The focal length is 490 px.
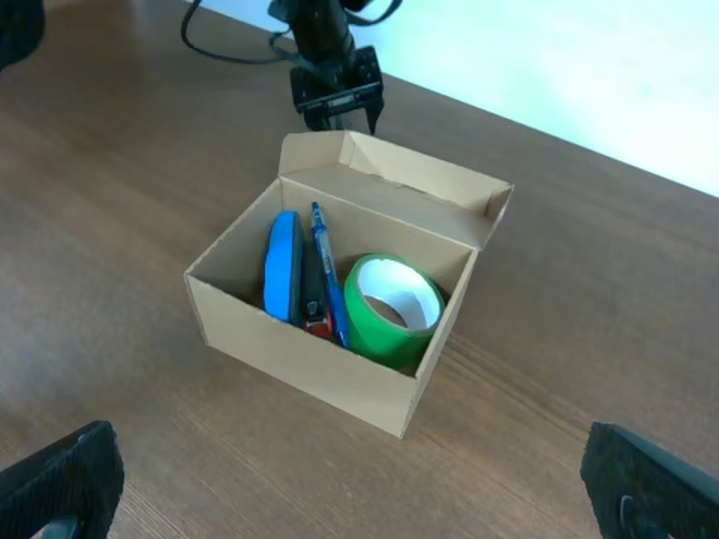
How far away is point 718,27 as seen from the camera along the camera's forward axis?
519 mm

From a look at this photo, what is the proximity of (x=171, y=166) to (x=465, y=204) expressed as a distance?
36.4 centimetres

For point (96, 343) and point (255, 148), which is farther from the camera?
point (255, 148)

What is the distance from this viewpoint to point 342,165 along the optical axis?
1.792 feet

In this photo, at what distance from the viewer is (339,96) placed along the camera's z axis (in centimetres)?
53.2

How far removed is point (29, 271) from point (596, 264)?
596mm

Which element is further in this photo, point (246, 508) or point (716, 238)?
point (716, 238)

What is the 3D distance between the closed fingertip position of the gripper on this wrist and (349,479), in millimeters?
303

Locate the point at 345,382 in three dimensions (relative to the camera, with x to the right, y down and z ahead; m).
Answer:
(-0.010, 0.085, 0.366)

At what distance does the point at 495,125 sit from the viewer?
0.704 meters

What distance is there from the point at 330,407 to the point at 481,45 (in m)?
0.540

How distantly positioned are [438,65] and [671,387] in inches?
20.93

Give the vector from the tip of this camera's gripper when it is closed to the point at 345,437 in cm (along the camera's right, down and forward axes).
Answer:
(-1.0, 10.1, 29.6)

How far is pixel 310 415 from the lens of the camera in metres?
0.402

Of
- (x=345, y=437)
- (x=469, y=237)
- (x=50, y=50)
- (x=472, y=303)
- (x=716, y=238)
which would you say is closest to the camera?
(x=345, y=437)

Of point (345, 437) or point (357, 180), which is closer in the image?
point (345, 437)

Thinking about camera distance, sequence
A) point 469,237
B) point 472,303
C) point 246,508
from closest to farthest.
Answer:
point 246,508
point 469,237
point 472,303

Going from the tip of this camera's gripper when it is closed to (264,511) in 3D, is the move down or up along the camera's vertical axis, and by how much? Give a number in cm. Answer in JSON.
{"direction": "down", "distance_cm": 14.2}

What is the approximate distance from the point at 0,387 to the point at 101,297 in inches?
4.33

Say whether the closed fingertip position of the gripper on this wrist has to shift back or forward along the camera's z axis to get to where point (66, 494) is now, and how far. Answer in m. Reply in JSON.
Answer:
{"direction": "back", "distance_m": 0.018}

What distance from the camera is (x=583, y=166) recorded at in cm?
64.8

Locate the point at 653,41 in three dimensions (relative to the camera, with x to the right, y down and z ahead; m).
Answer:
(0.342, -0.265, 0.559)

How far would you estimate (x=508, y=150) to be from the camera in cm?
66.3

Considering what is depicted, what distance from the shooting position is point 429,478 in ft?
1.227

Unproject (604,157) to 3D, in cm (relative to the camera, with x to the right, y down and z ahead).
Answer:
(33.6, -15.3, 66.3)

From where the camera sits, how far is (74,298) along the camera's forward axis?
0.469 meters
